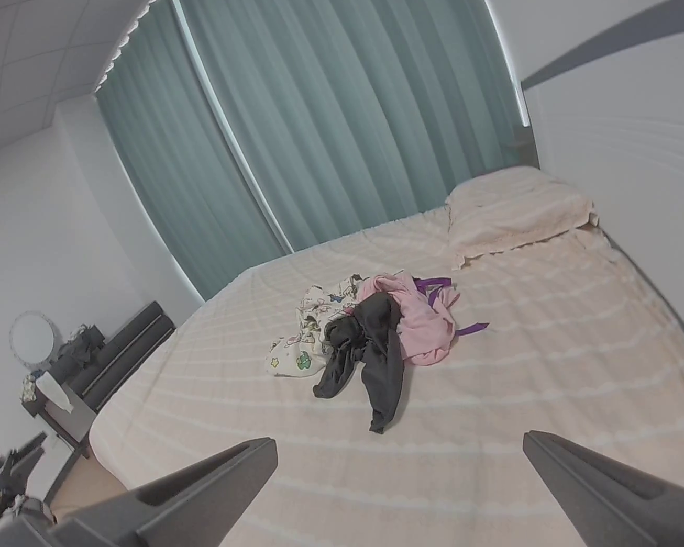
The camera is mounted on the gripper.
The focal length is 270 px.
Say the depth of the surface at (308, 542).
1) 100 cm 2) 13 cm 3) 26 cm 4) 51 cm
Answer:
3)
Of the surface at (298, 473) and the surface at (565, 186), is the latter farther from the camera?
1) No 2) Yes
Answer:
2)
Does the camera see the surface at (354, 204) from a shorter distance than the surface at (442, 159)?
1) Yes 2) No
Answer:
2)
